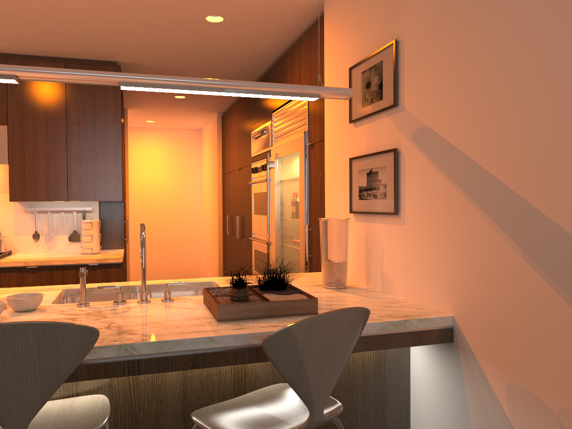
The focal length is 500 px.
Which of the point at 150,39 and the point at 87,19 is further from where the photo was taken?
the point at 150,39

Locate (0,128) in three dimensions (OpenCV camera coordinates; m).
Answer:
(-2.33, -0.70, 4.04)

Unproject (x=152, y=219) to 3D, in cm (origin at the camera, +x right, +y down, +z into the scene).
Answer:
(-219, 8, 812)

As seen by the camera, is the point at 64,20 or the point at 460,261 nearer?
the point at 460,261

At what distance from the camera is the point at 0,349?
4.09 ft

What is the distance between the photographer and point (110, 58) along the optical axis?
425 cm

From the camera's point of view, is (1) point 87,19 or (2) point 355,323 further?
(1) point 87,19

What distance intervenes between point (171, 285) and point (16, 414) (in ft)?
3.04

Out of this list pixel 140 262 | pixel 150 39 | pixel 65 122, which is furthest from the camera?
pixel 140 262

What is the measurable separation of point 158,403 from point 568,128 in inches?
64.3

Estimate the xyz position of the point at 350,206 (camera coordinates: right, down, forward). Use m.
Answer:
(0.35, -0.04, 2.68)

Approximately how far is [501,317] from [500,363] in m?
0.15

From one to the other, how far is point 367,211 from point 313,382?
1.26m

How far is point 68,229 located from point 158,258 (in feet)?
12.2

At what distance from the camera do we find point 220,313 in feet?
5.86

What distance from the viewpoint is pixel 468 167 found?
1.77m

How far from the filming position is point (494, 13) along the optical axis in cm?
163

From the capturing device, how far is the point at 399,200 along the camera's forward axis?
2.22 meters

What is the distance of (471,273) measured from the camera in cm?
176

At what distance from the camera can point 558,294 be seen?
55.0 inches

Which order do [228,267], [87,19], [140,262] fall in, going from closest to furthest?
1. [87,19]
2. [228,267]
3. [140,262]

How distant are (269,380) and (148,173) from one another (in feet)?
21.8

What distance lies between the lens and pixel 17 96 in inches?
161
